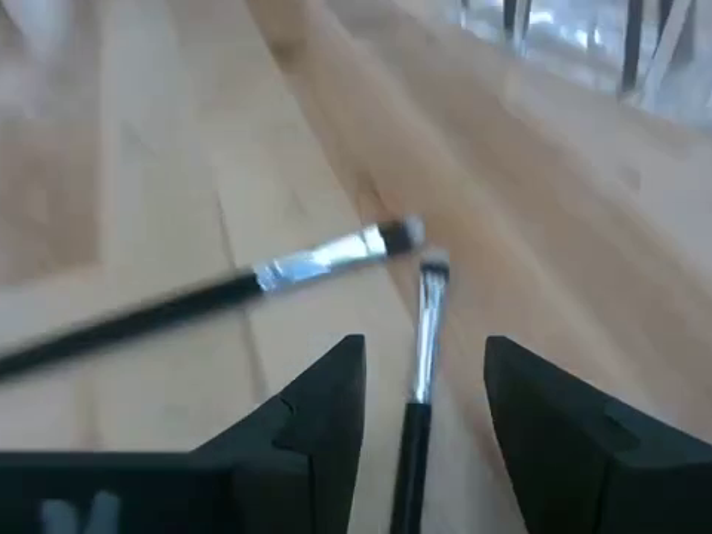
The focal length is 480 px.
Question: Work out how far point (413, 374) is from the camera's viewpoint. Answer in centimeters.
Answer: 13.0 cm

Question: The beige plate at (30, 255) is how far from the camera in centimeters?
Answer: No beige plate visible

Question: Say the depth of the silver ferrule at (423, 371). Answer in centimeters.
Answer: 12.9 cm

